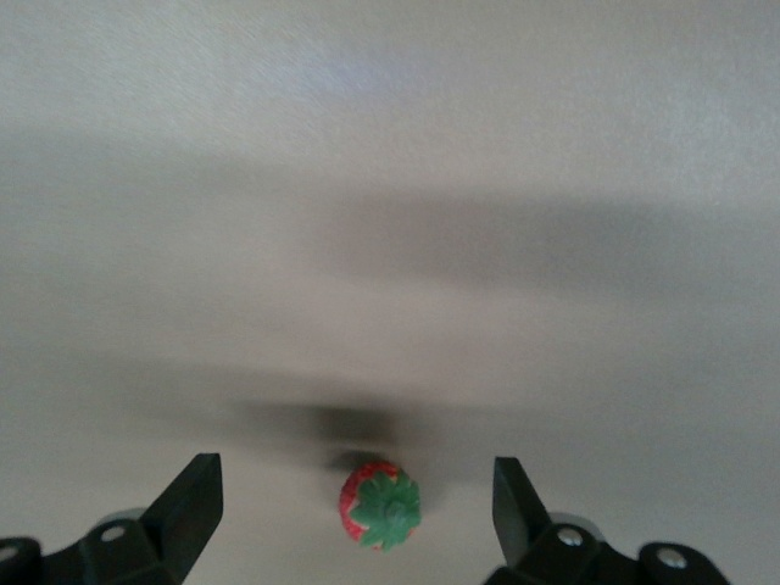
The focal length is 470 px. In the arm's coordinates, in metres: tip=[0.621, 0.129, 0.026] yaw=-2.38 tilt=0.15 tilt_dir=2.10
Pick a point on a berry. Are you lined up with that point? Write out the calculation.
Berry: at (379, 503)
Spot straight below the gripper: (368, 419)
Gap right in the picture ≈ 0.006 m
Gap up in the picture ≈ -0.020 m
Picture right, in the arm's axes = (cos(yaw), sin(yaw)) = (cos(-2.38), sin(-2.38)) = (-0.724, -0.690)
Picture up, in the arm's axes = (-sin(yaw), cos(yaw)) = (0.690, -0.724)
Move = gap right × picture right + gap up × picture up = 0.006 × (-0.724, -0.690) + (-0.020) × (0.690, -0.724) = (-0.018, 0.010) m
New position = tip + move = (0.621, 0.129) + (-0.018, 0.010) = (0.603, 0.139) m
Distance to move = √((-0.018)² + 0.010²) = 0.021 m
Lined up (within 0.02 m)? 0.021 ≥ 0.02, so no
